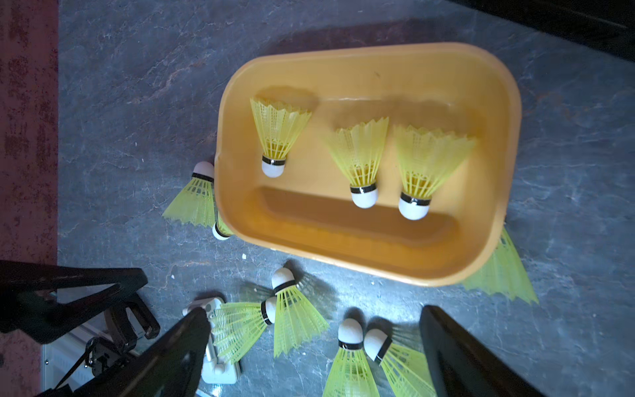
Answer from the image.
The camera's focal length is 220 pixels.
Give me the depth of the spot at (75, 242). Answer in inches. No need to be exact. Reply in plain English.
The camera is separated from the spot at (75, 242) by 18 inches.
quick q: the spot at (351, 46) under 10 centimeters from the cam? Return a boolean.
false
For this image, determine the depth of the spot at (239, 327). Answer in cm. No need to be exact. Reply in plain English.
The estimated depth of the spot at (239, 327) from the camera is 26 centimeters.
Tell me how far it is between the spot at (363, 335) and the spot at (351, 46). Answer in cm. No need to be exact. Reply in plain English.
The spot at (363, 335) and the spot at (351, 46) sit about 30 centimeters from each other.
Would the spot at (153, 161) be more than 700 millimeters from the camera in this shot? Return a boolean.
false
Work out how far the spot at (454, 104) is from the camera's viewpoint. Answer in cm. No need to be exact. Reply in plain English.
From the viewpoint of this photo, the spot at (454, 104) is 20 centimeters away.
